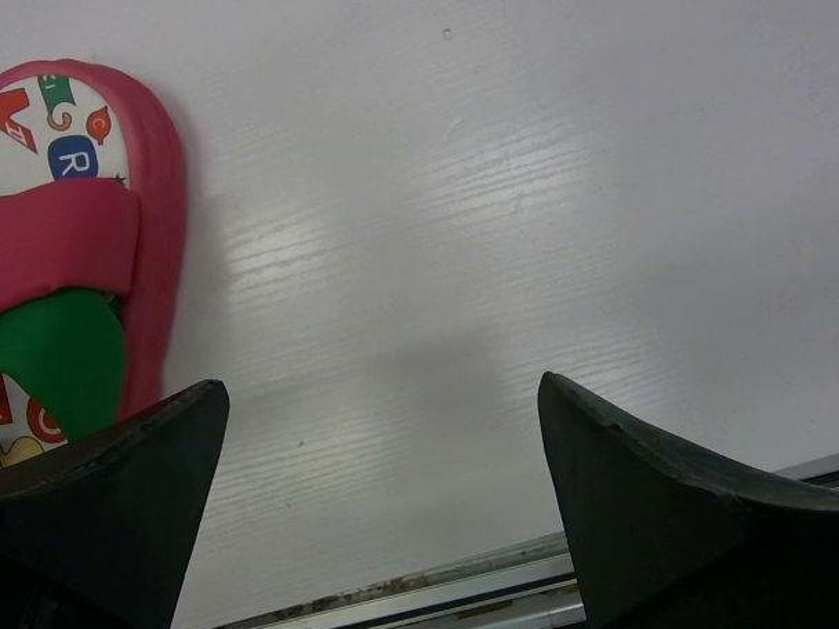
- how far in front of the tool tip is the red flip-flop, along the approach
(in millimeters) Answer in JSON.
- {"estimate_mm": 79}
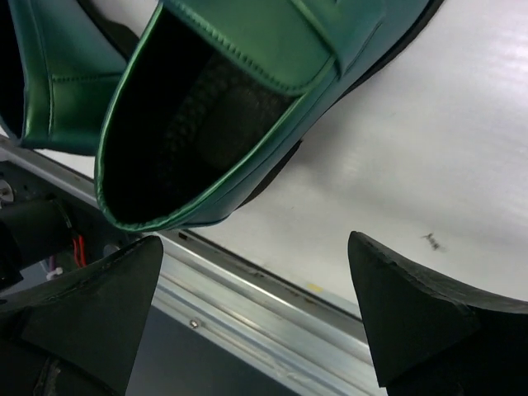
- how far in front of the tool tip is the green canvas shoe located at <228, 80>, along the approach
(in millimeters) Answer in JSON.
- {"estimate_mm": 98}
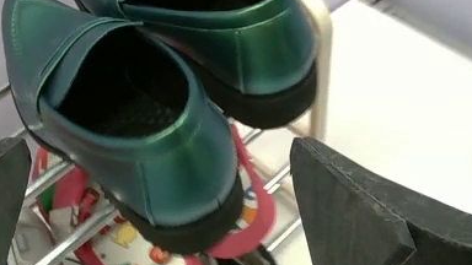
- how far in front of the tool tip is the green canvas shoe located at <240, 70>, along the approach
(in millimeters) Answer in JSON.
- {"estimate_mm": 135}
